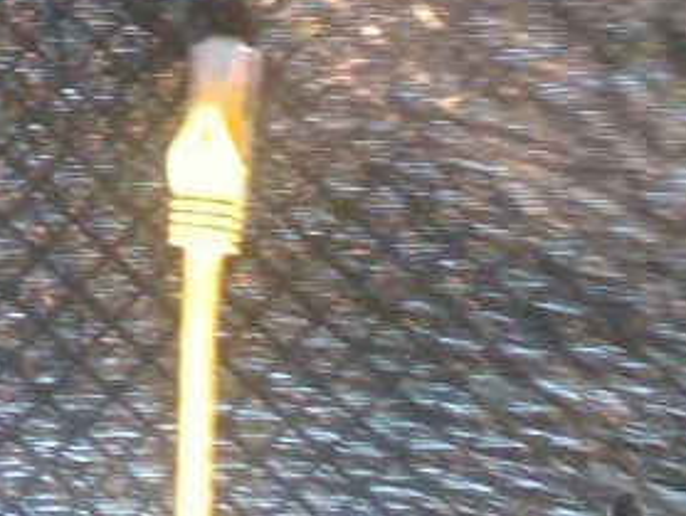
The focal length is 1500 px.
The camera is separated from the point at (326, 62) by 27 cm.
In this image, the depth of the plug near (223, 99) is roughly 26 cm.
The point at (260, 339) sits 28 cm from the camera.
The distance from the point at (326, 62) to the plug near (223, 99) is 2 cm.
